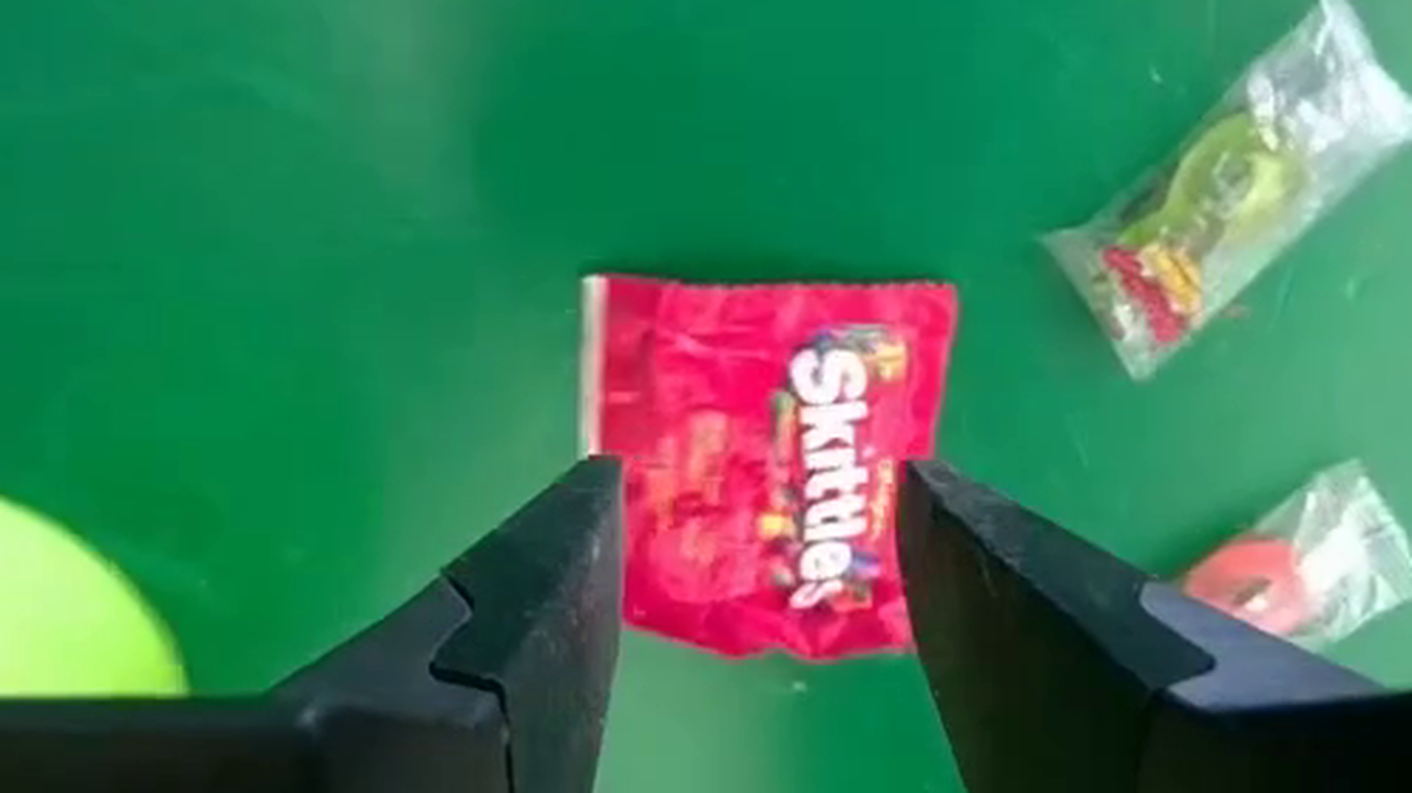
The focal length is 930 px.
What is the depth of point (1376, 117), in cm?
18.5
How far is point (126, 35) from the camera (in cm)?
16.0
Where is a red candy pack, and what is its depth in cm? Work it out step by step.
Position in the image: (762, 387)
Edges: (760, 651), (770, 284)
Span in the image = √((770 - 760)² + (651 - 284)²) = 367 px
Real span ≈ 7.8 cm
Depth = focal length × real span / span in the image = 930 × 7.8 / 367 = 19.8 cm
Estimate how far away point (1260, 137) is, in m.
0.18
